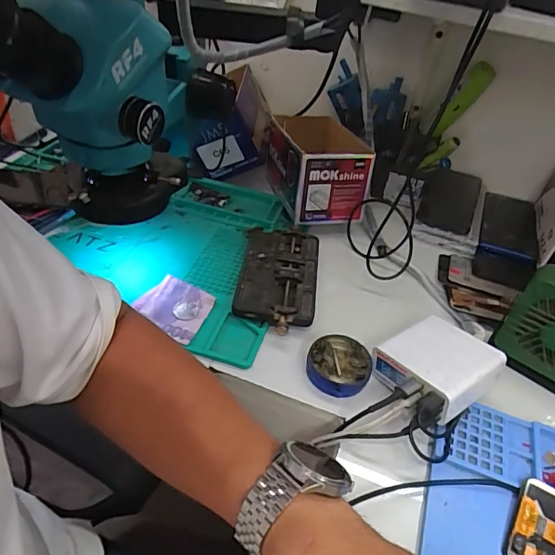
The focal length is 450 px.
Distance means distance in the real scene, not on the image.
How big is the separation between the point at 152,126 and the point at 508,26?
0.424 metres

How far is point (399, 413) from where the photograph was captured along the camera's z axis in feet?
1.272

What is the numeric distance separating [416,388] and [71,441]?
34.3 centimetres

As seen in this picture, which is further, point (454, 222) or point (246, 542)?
point (454, 222)

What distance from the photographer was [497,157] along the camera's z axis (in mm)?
766

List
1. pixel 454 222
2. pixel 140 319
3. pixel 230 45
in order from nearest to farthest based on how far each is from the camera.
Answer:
pixel 140 319 < pixel 230 45 < pixel 454 222

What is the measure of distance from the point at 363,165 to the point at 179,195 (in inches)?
9.92

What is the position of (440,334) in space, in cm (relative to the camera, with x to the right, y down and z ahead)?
(15.6, 5.5, 42.7)

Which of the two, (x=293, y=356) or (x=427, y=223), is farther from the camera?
(x=427, y=223)

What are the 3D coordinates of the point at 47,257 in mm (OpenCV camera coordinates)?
(-157, -14, 303)

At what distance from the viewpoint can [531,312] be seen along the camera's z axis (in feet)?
1.411

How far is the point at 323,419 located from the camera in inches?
16.23

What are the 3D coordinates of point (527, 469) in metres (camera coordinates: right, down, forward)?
(0.211, 0.162, 0.376)

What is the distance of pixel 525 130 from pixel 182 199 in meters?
0.551

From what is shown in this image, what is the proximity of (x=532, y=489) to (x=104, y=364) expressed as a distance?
34.8 cm

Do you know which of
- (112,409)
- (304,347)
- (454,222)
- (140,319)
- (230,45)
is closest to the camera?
(112,409)

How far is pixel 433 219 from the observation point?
596 mm

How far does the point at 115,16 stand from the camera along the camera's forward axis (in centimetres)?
32.5

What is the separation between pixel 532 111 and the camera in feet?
2.205

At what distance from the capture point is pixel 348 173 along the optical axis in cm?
53.7

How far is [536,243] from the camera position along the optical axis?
0.609 metres

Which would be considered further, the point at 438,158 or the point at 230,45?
the point at 438,158

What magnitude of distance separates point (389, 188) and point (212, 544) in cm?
51.7
